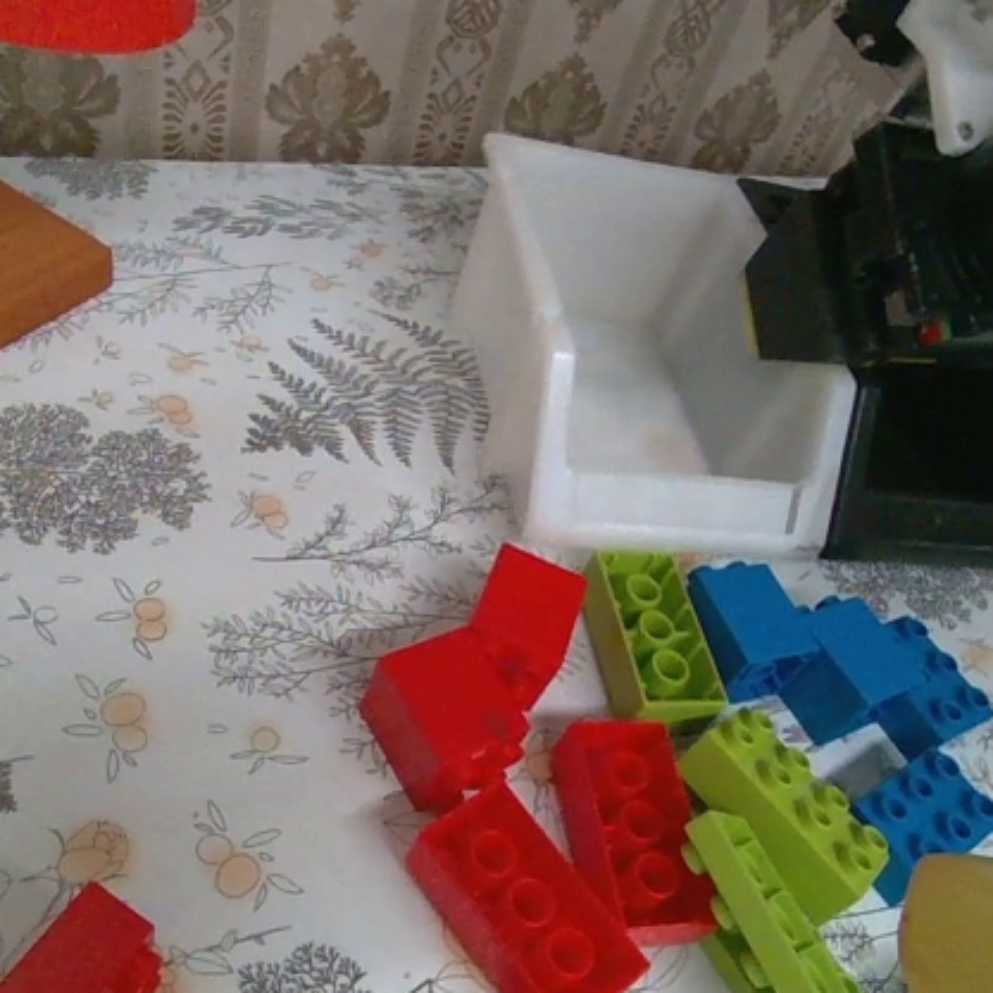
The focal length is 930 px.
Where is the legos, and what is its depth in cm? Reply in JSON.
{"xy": [536, 906], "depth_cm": 24.9}
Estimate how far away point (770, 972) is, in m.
0.238
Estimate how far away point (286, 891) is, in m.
0.256
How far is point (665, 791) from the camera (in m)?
0.280
